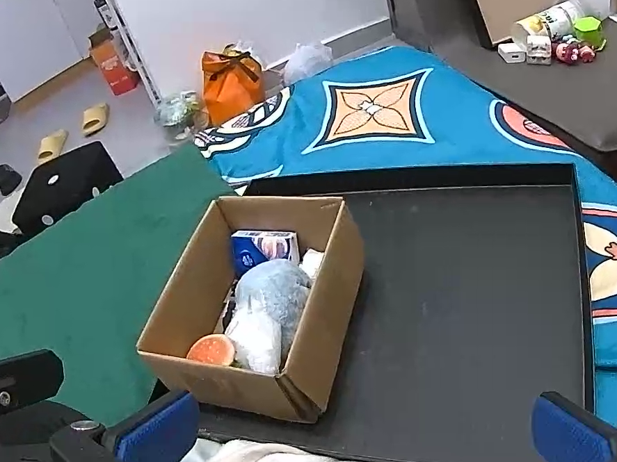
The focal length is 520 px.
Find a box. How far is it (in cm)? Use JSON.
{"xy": [188, 310], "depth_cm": 50.1}
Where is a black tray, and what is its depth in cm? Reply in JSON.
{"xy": [470, 320], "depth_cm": 49.3}
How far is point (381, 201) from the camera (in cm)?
62.2
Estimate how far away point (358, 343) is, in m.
0.505
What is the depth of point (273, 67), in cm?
169.8
